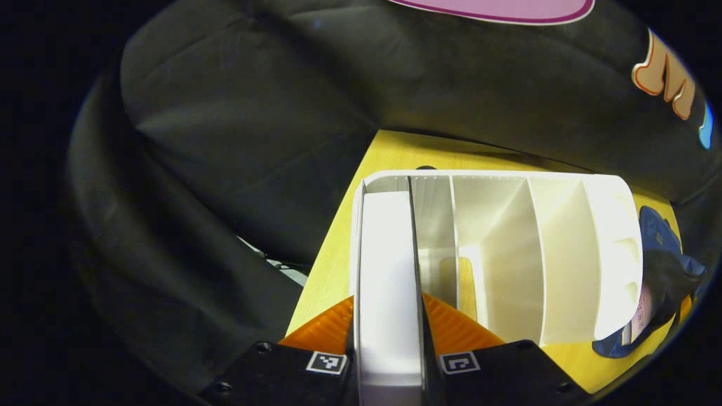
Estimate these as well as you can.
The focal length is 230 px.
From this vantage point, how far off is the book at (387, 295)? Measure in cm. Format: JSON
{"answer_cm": 10.7}

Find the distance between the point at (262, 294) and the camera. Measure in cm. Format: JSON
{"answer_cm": 49.4}

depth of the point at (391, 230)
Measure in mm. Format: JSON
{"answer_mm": 133}

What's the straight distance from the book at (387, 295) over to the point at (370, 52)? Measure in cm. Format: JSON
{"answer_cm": 27.7}

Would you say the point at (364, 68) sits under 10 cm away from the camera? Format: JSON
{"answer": false}

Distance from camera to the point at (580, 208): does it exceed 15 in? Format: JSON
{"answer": false}

